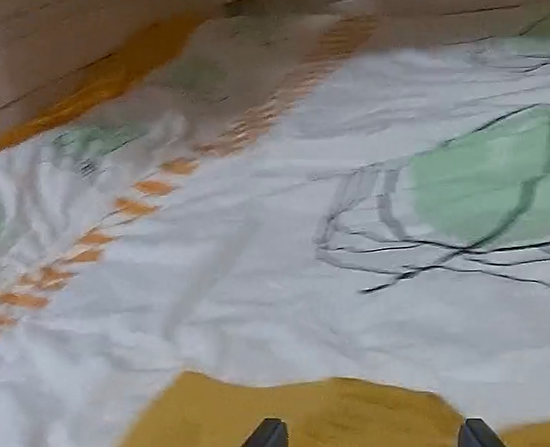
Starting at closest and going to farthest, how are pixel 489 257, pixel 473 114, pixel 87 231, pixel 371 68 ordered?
pixel 489 257, pixel 473 114, pixel 87 231, pixel 371 68

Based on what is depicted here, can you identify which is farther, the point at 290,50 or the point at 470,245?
the point at 290,50

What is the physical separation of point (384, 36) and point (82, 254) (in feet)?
2.259

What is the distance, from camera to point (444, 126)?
54.2cm

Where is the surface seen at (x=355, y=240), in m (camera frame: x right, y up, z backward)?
(0.059, -0.012, -0.416)

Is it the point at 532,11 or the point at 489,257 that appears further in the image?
the point at 532,11

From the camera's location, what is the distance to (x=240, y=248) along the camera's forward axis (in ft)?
1.473

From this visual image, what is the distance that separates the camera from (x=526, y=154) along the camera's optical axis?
1.453 ft

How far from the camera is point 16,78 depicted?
1032 mm

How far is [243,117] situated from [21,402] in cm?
59.7

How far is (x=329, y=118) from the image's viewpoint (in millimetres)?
732

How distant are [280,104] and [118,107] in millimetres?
287

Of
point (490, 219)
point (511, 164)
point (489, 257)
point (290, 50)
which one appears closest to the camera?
point (489, 257)

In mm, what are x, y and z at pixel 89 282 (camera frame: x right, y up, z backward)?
(-171, -50, -497)

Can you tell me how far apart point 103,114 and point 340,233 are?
632mm

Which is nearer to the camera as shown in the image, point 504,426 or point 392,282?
point 504,426

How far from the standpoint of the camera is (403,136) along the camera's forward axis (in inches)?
21.61

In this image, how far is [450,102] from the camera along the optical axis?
626 millimetres

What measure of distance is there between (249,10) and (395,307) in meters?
1.226

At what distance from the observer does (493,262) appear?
1.080 ft

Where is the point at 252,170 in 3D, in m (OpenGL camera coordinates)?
(-0.024, 0.056, -0.606)

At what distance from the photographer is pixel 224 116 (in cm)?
88.1

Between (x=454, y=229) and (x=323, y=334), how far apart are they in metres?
0.131
